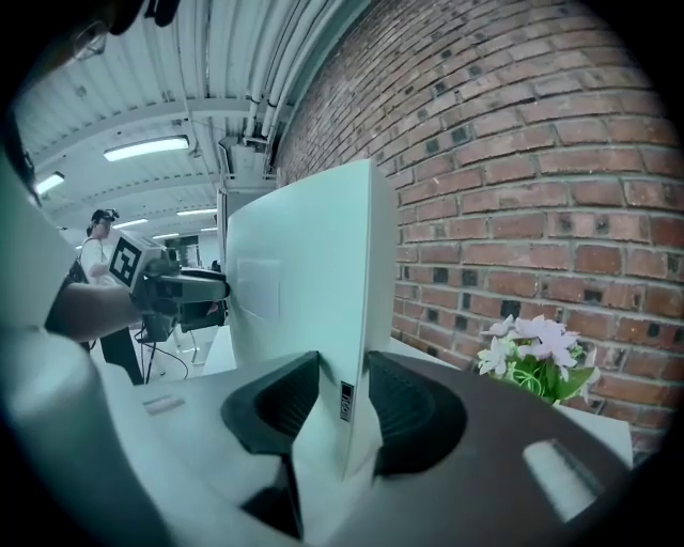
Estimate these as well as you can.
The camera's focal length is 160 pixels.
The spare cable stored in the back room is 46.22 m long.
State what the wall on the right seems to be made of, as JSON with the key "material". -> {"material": "brick"}
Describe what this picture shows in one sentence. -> A gripper with black fingers holds a flat, pale object upright beside a brick wall and some flowers, while a second gripper with a square black-and-white marker and a person in a cap are visible on the left.
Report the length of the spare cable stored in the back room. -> 46.22 m
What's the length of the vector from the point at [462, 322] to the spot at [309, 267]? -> 17 inches
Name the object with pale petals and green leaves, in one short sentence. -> It is a bunch of flowers, possibly artificial.
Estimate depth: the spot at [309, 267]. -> 4 inches
